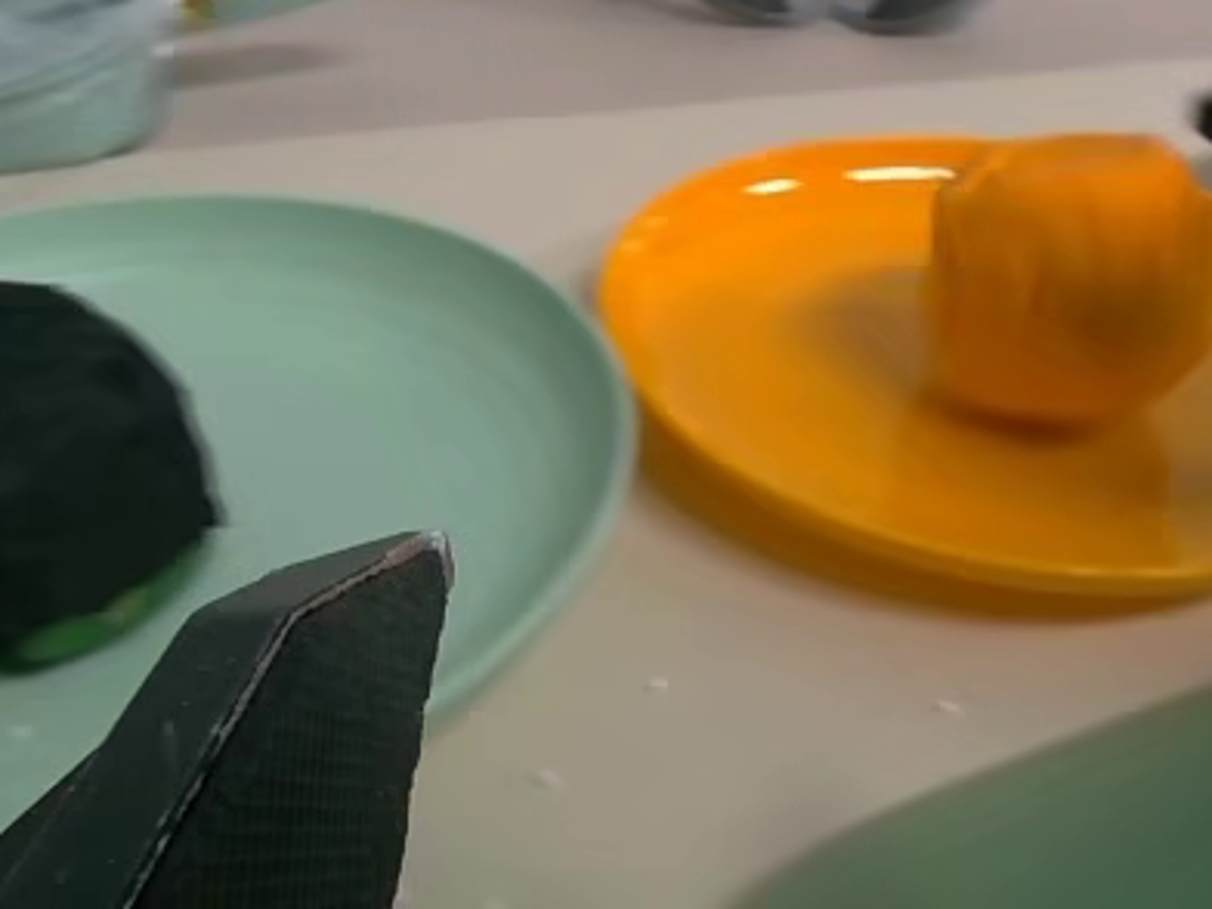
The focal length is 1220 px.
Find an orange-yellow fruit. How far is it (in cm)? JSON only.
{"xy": [1071, 276], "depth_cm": 24.3}
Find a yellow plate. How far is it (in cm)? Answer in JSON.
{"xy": [814, 388], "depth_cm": 28.3}
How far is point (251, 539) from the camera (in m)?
0.23
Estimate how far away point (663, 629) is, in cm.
22.1
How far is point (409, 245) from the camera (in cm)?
29.1
